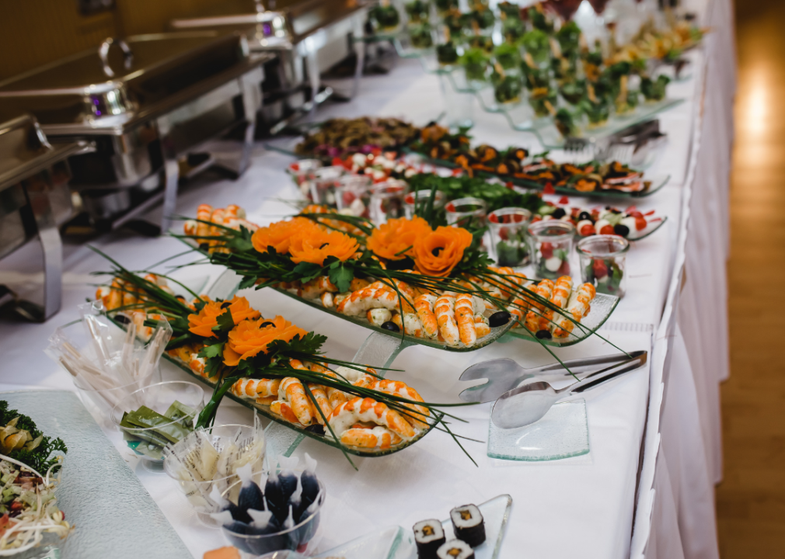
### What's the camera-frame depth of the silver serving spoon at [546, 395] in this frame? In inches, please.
42.6 in.

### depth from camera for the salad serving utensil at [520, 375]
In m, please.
1.135 m.

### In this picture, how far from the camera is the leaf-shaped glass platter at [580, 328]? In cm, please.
117.2 cm.

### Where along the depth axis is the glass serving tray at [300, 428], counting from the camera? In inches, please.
42.0 in.

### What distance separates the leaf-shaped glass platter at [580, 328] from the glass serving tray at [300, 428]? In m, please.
0.344 m.

